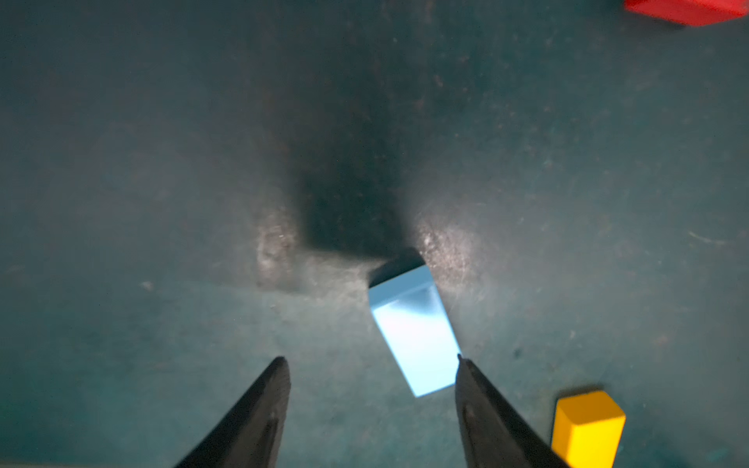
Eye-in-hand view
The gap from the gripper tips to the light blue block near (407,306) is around 2.7 cm.
